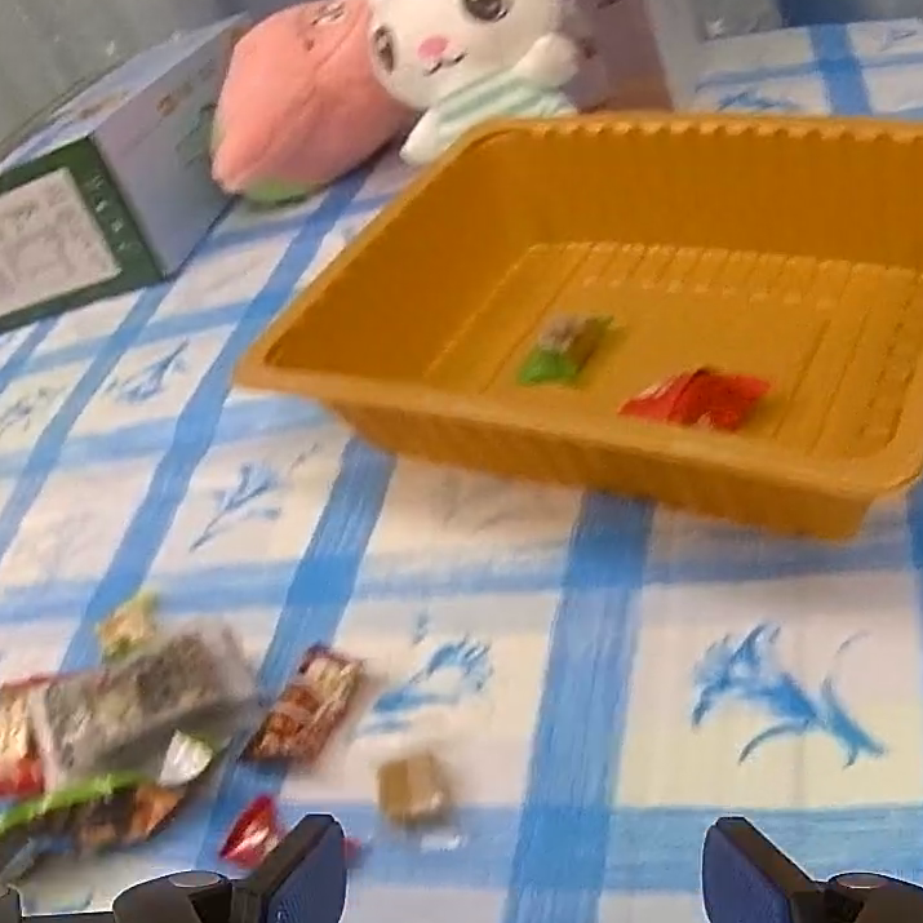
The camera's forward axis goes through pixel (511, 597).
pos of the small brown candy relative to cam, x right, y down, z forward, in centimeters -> (-3.3, 5.6, 29.5)
